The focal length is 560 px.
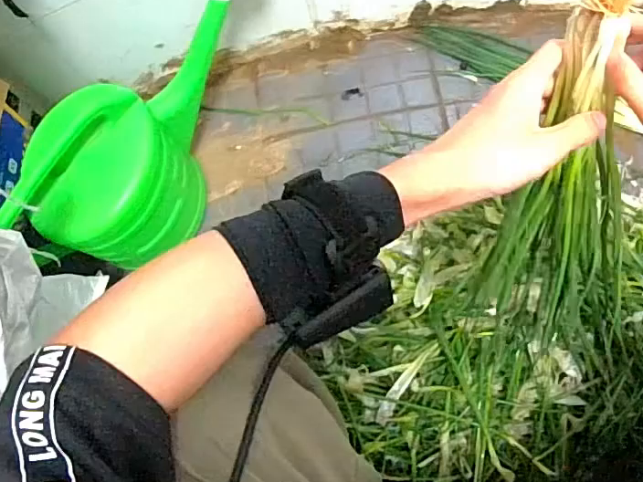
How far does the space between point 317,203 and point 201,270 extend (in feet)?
0.232

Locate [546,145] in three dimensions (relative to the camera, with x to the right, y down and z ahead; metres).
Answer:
(0.130, -0.059, 0.309)

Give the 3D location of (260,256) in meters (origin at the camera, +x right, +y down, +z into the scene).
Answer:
(-0.031, 0.007, 0.284)

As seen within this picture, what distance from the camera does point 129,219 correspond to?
73.3cm

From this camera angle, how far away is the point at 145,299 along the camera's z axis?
0.256m

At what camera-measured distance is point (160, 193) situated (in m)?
0.771

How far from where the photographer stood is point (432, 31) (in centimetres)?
94.7

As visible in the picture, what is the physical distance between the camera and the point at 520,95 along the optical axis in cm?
31.9

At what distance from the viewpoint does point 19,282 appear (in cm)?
56.7

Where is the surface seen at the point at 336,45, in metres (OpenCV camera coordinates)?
(0.012, -0.349, 0.964)

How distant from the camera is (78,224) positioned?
0.712 metres

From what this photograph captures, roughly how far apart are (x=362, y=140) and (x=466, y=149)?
62.4 cm

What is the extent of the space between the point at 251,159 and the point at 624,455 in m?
0.749

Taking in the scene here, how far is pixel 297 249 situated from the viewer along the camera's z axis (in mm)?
289

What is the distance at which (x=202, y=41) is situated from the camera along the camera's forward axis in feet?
2.399
